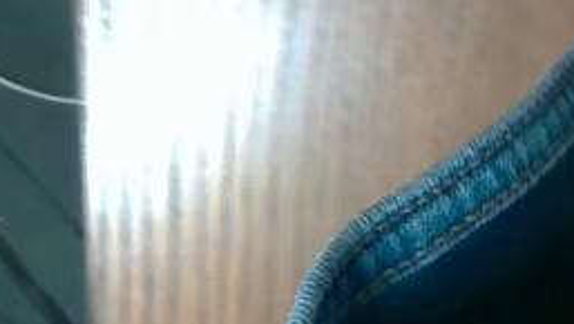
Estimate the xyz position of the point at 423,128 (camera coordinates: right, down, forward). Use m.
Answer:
(0.039, -0.009, 0.219)

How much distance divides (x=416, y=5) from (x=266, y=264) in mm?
93

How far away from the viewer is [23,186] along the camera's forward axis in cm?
121.4

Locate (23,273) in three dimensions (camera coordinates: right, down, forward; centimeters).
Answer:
(-48.1, 20.2, 127.0)

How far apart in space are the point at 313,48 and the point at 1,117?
1087mm

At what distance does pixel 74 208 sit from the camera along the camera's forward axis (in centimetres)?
119.9

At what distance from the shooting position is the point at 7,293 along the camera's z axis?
129.0cm

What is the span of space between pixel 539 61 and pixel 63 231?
111.4 cm

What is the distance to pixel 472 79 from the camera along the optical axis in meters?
0.213

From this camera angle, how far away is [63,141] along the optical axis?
1.172m

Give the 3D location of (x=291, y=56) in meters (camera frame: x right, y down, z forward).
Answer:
(0.001, -0.031, 0.221)

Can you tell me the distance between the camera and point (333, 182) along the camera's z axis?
8.99 inches

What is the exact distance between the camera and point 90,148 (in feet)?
0.803

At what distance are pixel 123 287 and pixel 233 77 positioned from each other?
8.7 centimetres

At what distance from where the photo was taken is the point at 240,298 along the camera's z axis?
0.246m

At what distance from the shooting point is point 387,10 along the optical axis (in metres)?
0.213
